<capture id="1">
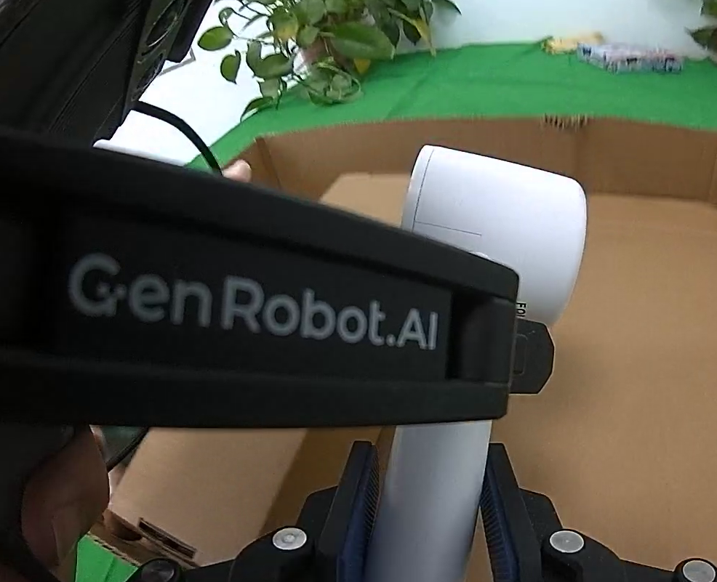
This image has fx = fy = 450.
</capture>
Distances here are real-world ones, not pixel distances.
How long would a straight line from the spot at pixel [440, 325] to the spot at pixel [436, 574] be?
5.7 centimetres
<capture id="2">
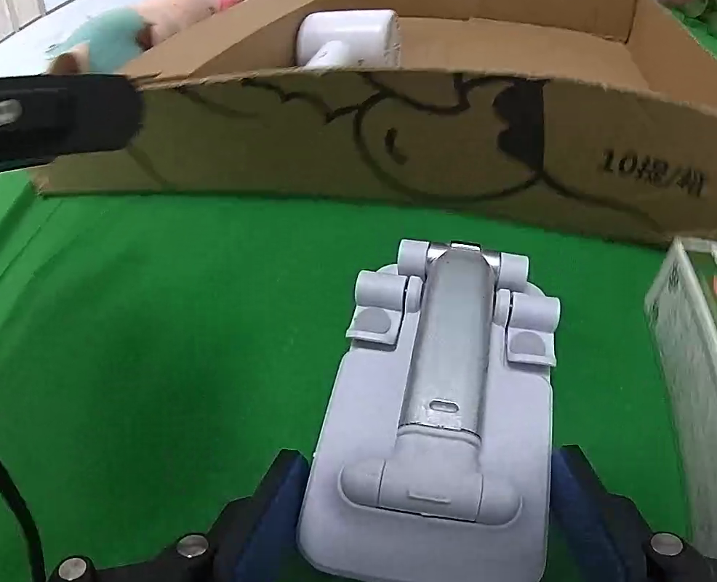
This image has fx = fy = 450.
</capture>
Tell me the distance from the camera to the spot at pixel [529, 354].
11.7 centimetres
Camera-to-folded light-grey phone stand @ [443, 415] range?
10.2 centimetres
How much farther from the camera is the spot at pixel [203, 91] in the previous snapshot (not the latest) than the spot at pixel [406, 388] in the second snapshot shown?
109.7 centimetres
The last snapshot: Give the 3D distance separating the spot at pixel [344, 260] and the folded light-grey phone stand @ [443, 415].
9.0 centimetres
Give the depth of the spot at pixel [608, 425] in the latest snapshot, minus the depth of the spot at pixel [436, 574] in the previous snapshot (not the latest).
4.2 centimetres
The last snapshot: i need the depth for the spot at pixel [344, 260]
17.7 centimetres
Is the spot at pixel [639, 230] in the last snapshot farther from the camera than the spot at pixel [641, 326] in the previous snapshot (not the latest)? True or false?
False
